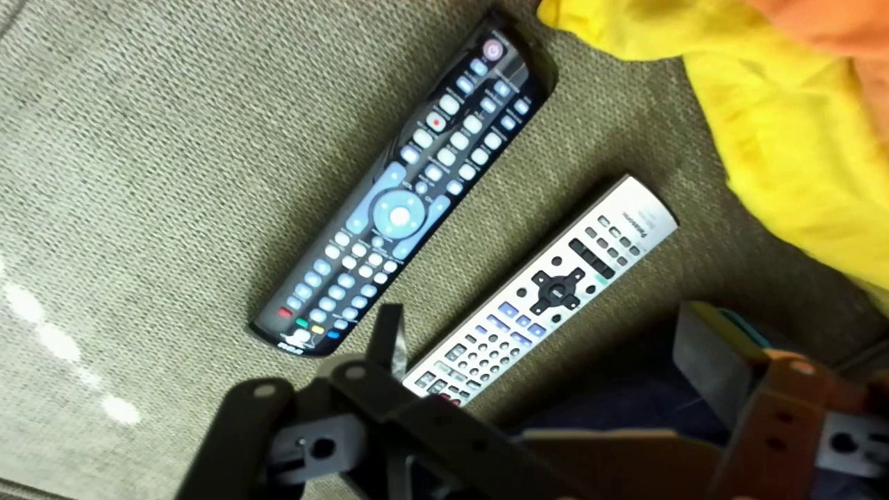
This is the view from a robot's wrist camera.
I'm wondering whether the remote located at (492,89) is less wide than 3 cm. (Y/N) N.
How much distance separates the camera from the remote located at (492,89) in centimeters? Reply in plain English. 22.7 cm, roughly.
how long the remote located at (492,89) in real life
Measure in centimeters. Reply in plain English. It measures roughly 20.1 cm.
